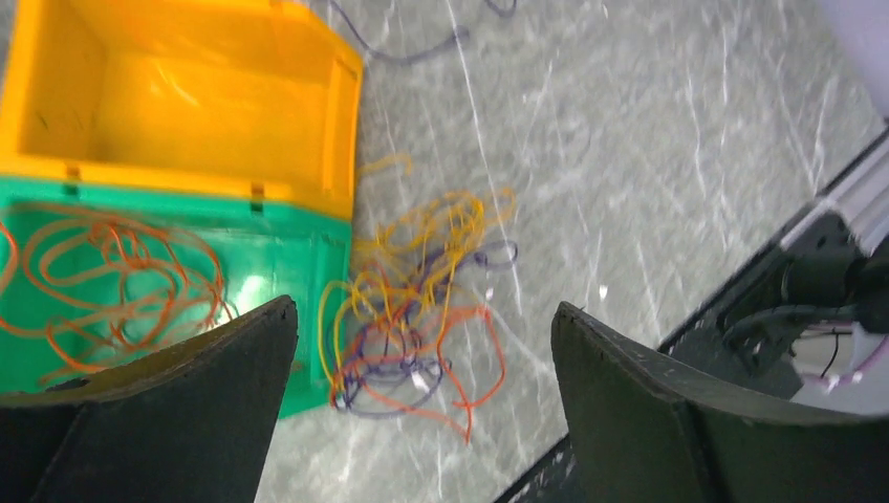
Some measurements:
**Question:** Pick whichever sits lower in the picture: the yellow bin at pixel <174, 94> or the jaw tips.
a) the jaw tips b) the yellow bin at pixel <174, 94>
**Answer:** a

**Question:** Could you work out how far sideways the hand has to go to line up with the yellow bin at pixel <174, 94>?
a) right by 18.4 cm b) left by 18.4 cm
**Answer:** b

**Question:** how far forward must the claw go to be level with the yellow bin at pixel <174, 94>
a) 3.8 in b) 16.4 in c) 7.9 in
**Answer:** c

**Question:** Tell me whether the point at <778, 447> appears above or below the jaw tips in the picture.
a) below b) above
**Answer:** a

